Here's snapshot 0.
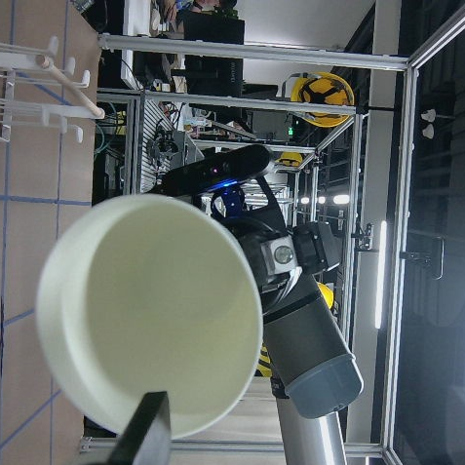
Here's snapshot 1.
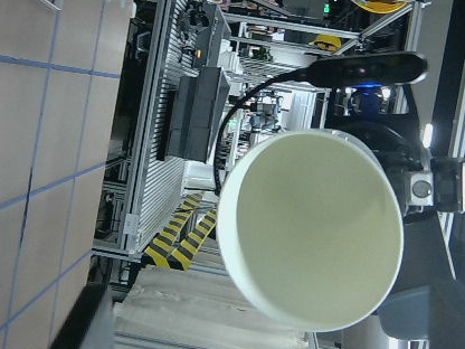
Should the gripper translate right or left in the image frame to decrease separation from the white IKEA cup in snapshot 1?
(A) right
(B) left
A

